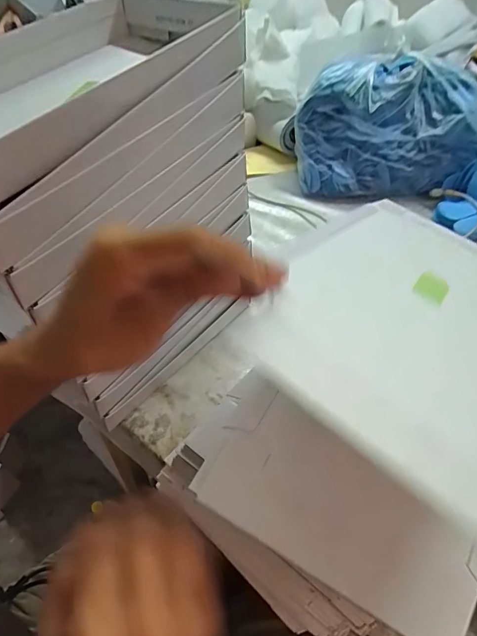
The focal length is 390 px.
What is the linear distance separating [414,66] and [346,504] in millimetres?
758

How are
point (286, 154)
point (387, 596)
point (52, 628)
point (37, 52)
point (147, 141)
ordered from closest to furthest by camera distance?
1. point (52, 628)
2. point (387, 596)
3. point (147, 141)
4. point (37, 52)
5. point (286, 154)

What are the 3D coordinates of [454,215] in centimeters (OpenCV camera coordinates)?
(34.6, -14.6, 74.3)

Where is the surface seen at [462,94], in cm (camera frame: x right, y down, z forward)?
(35.3, -33.6, 78.4)

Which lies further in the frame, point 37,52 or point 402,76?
point 402,76

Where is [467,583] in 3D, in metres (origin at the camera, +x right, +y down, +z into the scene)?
(0.160, 0.191, 0.257)

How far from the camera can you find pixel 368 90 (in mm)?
784

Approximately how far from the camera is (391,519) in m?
0.281

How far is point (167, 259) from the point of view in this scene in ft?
0.651

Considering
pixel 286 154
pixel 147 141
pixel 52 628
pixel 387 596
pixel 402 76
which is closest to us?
pixel 52 628

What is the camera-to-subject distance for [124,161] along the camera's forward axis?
333 millimetres

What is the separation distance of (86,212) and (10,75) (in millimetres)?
156

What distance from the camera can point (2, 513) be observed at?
38.13 inches

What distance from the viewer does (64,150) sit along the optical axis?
0.279 m

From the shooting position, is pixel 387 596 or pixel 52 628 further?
pixel 387 596

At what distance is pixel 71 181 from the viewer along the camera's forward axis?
292mm

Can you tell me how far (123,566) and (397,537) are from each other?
21.1 cm

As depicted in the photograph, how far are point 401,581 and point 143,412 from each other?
335 mm

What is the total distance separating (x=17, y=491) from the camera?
104.3cm

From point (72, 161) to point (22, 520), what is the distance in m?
1.133

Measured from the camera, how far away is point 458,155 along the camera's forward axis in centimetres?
81.2

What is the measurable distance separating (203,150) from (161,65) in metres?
0.093

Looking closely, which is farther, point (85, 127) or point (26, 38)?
point (26, 38)
